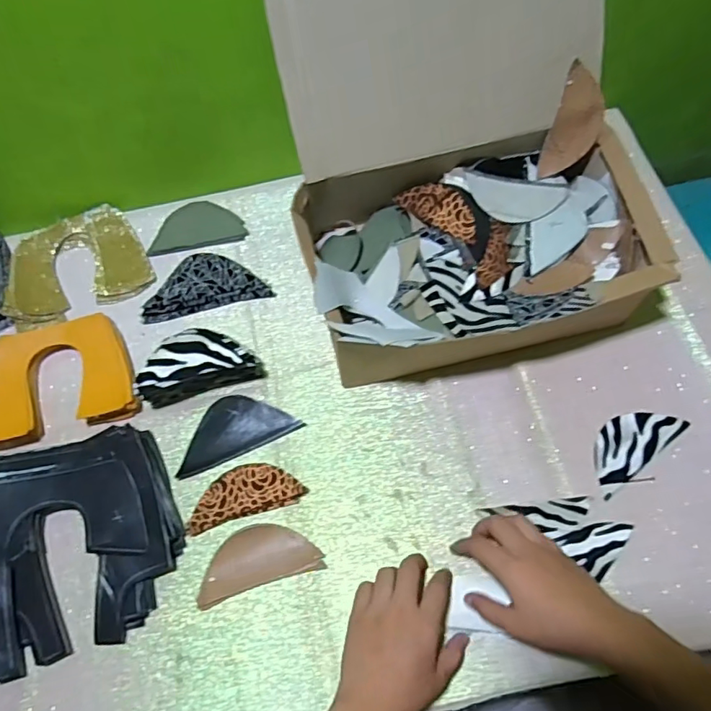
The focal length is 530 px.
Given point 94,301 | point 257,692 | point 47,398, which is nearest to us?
point 257,692

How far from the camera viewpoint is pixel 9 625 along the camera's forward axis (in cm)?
45.8

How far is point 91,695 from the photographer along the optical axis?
44.9cm

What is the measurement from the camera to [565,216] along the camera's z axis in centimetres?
57.4

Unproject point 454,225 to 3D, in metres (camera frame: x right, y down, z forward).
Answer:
(0.106, -0.139, 0.575)

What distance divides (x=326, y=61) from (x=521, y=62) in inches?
7.57

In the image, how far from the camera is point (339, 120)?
536 millimetres

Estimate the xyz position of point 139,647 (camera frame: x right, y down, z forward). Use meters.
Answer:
(-0.194, 0.262, 0.465)

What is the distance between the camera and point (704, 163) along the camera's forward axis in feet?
2.740

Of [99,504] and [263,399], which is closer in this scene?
[99,504]

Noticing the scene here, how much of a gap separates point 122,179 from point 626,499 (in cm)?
64.3

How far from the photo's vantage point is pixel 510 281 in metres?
0.560

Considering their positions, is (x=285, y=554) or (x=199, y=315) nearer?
(x=285, y=554)

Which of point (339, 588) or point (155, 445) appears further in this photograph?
point (155, 445)

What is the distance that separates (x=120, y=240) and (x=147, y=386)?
22.6cm

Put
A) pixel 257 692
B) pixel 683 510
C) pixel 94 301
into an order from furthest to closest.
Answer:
pixel 94 301 > pixel 683 510 > pixel 257 692

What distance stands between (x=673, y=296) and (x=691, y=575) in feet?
0.931

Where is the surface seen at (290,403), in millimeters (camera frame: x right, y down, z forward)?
(-69, 51, 562)

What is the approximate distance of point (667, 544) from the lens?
484 millimetres

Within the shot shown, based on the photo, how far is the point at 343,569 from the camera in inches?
19.28

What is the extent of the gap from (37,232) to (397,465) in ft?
1.700

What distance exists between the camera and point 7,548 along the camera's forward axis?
47.6 centimetres

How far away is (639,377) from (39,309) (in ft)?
2.151
